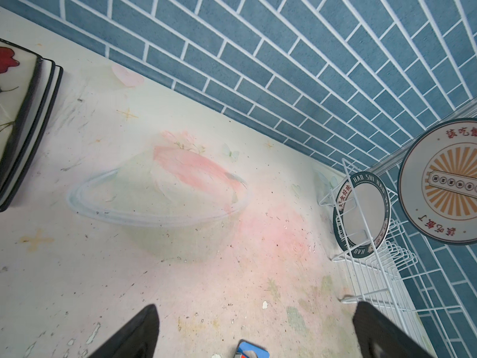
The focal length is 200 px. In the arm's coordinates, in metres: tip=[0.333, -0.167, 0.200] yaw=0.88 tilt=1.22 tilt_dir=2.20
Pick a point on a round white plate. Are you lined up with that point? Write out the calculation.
Round white plate: pixel (461, 180)
Spot straight below the gripper: (152, 344)
Error right in the image: about 0.357 m
Error up in the image: about 0.204 m
Image right, in the arm's axes = (cos(yaw), sin(yaw)) = (cos(0.88), sin(0.88)) = (0.637, 0.771)
Image up, in the arm's axes = (-sin(yaw), cos(yaw)) = (-0.771, 0.637)
Move = error right * image right + error up * image up = 0.357 * (0.637, 0.771) + 0.204 * (-0.771, 0.637) = (0.070, 0.405) m
Goal = tip + move = (0.333, -0.167) + (0.070, 0.405) = (0.403, 0.238) m
Length of the move = sqrt(0.070^2 + 0.405^2) = 0.411 m
Lined up (within 0.02 m)? 0.411 >= 0.02, so no
